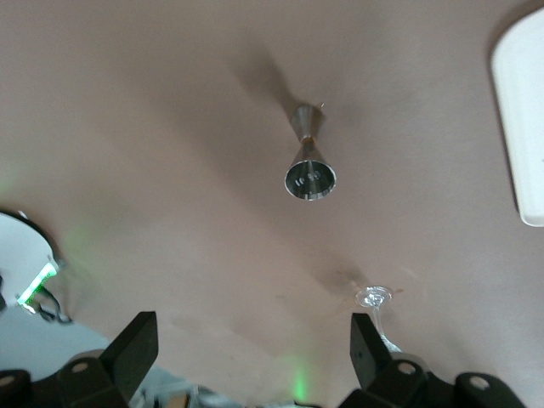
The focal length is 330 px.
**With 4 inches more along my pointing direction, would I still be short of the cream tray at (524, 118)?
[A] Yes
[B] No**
A

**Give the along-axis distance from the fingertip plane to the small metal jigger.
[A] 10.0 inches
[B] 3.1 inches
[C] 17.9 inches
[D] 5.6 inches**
D

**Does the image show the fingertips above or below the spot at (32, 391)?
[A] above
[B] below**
A

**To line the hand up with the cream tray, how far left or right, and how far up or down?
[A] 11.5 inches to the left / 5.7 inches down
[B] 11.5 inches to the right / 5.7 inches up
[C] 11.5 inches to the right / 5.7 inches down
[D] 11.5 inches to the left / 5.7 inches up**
B

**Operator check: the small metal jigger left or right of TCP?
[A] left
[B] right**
B

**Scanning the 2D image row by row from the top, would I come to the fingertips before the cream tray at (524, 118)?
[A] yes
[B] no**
B

